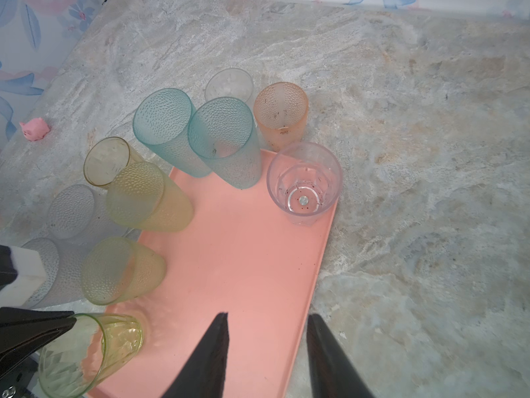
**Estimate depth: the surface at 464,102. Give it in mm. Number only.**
339

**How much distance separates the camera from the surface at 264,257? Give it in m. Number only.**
0.317

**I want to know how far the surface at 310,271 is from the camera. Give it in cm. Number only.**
30.1

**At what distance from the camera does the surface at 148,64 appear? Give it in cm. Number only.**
48.4

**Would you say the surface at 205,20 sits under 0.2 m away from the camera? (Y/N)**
N.

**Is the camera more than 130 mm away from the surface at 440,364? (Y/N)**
Y.

